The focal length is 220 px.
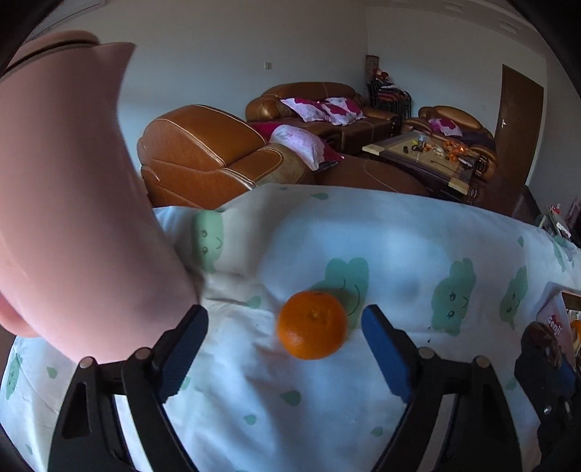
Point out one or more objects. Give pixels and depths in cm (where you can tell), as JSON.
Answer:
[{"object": "tall pink kettle", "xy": [69, 218]}, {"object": "orange", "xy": [311, 324], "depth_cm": 12.6}]

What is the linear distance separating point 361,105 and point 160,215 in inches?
142.30

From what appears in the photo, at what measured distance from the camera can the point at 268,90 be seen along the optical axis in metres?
2.076

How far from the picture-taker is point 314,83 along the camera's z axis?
2.251 m

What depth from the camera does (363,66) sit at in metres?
2.873

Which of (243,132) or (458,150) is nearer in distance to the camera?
(243,132)

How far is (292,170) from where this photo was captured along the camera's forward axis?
850 millimetres

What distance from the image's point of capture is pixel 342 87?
255.6 cm

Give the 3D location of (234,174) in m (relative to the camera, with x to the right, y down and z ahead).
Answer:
(-0.182, -0.272, 0.771)

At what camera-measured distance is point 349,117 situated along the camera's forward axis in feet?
7.118

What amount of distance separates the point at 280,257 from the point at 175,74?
2199 mm

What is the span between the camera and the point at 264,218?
16.5 cm

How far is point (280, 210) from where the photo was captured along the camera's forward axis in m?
0.167

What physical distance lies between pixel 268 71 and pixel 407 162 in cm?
194.2

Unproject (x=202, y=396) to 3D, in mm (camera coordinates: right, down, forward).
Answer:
(-54, 98, 116)

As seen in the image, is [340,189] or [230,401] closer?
[230,401]

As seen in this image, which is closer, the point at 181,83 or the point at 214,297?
the point at 214,297

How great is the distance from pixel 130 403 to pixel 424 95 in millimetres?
4529
